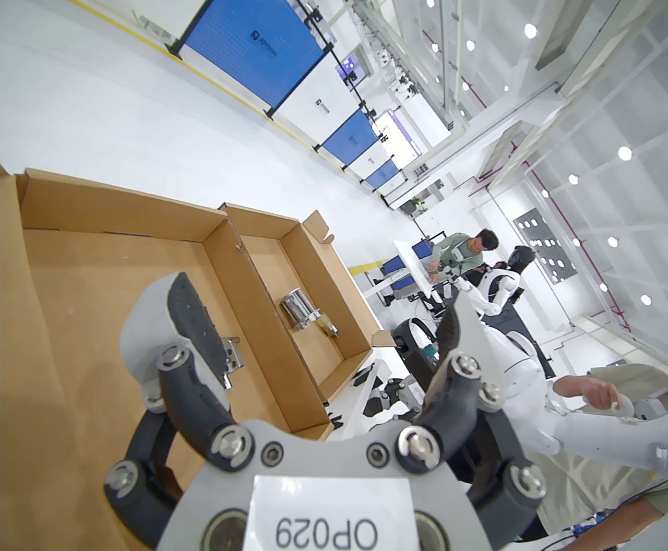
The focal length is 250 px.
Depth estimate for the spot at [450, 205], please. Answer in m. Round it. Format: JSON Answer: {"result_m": 6.6}
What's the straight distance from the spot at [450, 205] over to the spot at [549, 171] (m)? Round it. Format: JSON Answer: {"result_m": 2.5}
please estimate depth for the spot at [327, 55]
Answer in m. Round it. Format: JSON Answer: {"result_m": 2.8}
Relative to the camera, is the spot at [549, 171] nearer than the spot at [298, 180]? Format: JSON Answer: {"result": false}
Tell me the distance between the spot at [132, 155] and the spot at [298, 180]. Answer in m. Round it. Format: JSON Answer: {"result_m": 1.8}
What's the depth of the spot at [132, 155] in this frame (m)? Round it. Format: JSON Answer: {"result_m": 1.2}
